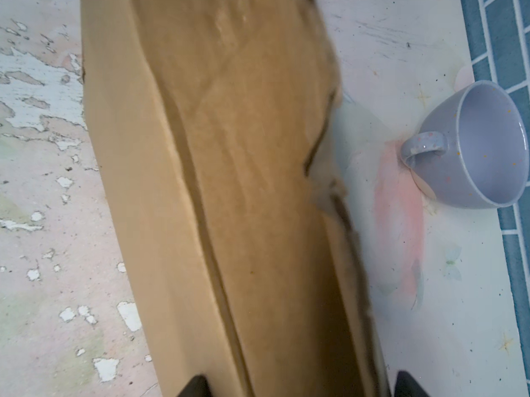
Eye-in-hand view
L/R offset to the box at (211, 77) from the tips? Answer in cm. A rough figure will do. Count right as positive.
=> -2
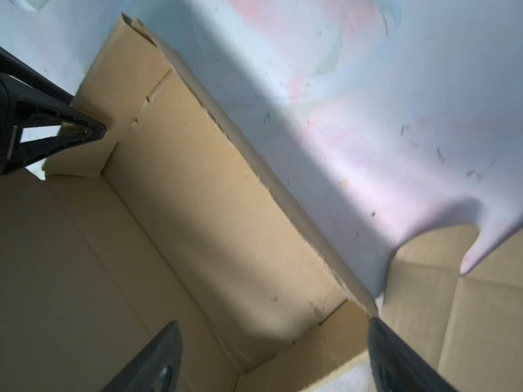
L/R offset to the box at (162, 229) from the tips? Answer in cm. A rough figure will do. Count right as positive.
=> -12
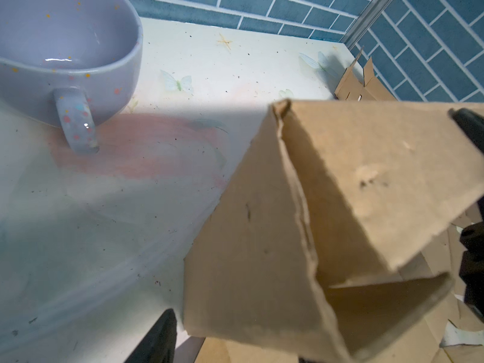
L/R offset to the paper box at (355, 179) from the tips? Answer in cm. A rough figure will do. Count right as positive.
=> +3
